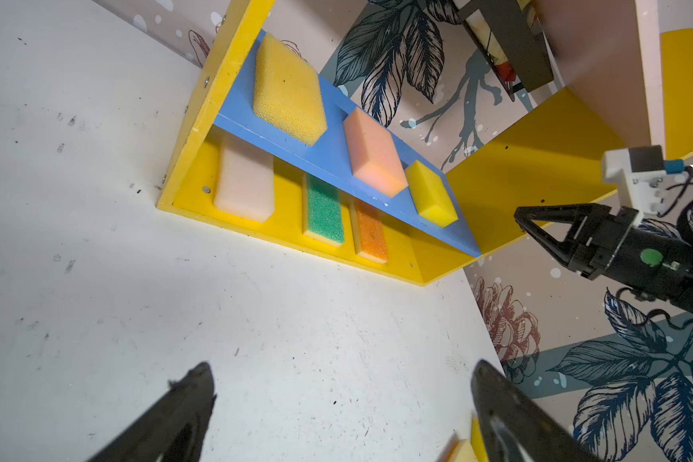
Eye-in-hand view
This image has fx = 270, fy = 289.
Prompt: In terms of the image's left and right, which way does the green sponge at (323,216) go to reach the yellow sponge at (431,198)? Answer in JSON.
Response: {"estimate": "right"}

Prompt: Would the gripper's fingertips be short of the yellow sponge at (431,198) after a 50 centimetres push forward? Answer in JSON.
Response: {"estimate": false}

